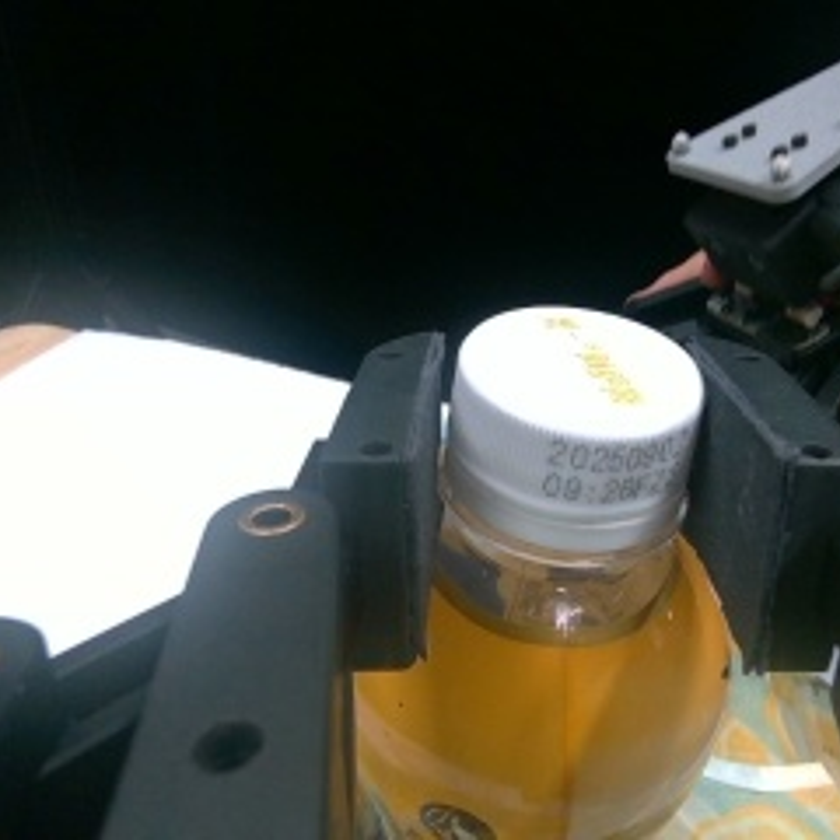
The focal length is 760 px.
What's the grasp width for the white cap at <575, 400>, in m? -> 0.030 m
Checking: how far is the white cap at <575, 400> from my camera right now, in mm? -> 91 mm
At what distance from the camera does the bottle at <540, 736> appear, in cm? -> 9.7 cm
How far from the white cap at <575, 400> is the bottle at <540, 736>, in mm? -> 43 mm
